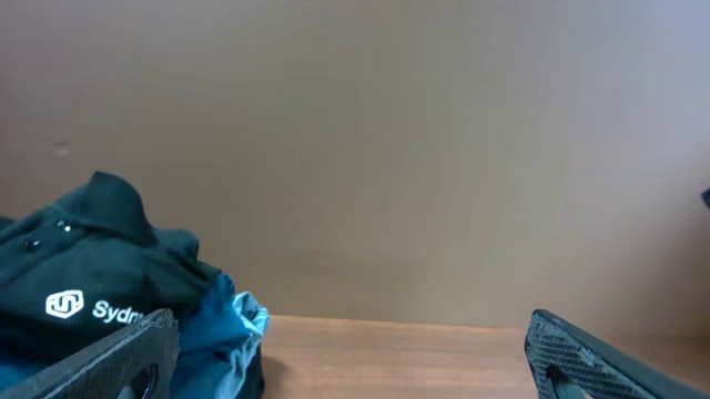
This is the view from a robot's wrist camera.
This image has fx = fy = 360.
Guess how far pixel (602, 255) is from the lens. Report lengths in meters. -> Its depth is about 0.726 m.
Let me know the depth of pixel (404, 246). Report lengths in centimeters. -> Roughly 66.1 cm from the viewpoint.
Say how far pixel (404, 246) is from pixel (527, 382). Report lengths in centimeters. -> It comes to 29.1 cm.
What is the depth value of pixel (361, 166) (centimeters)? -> About 61.3 cm.
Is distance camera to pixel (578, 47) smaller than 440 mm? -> No
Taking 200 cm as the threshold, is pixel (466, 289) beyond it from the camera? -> No
